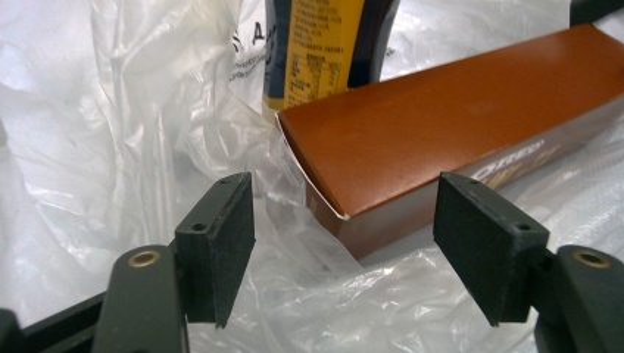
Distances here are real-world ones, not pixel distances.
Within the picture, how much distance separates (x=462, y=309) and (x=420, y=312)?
0.018 metres

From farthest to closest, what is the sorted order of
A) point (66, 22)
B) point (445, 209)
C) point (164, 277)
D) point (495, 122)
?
point (66, 22)
point (495, 122)
point (445, 209)
point (164, 277)

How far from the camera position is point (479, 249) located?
0.249ft

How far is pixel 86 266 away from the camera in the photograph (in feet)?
0.436

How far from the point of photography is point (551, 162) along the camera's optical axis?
0.178m

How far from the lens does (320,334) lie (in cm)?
12.2

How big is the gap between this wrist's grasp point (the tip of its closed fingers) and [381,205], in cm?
1.6

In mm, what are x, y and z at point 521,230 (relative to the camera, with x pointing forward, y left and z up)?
(65, -43, -11)

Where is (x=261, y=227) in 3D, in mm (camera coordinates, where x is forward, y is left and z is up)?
(140, 22, -22)

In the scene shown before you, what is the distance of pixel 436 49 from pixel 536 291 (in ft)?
0.699

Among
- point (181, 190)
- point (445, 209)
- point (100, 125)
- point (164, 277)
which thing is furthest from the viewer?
point (100, 125)

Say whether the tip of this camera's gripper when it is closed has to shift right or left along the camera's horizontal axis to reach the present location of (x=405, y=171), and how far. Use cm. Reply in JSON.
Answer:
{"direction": "right", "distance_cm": 2.0}

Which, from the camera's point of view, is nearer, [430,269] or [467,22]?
[430,269]

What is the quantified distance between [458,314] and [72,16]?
313mm

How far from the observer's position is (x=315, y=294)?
0.128 meters

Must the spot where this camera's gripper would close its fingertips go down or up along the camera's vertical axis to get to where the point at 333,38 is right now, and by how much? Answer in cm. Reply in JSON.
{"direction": "up", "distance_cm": 5.8}

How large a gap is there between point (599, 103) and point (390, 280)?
0.124 meters

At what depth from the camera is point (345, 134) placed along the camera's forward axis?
0.390ft

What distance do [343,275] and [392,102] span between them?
0.244 ft

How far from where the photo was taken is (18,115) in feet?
0.582

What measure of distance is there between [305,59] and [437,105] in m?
0.057

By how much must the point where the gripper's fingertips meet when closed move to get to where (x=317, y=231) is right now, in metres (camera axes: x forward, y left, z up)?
(0.015, 0.008, -0.015)

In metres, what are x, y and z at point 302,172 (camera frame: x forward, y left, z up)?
(0.117, 0.004, 0.001)

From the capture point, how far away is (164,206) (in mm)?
147

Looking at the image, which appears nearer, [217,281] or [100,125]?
[217,281]

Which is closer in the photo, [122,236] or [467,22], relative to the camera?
[122,236]

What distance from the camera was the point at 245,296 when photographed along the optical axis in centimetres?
11.7
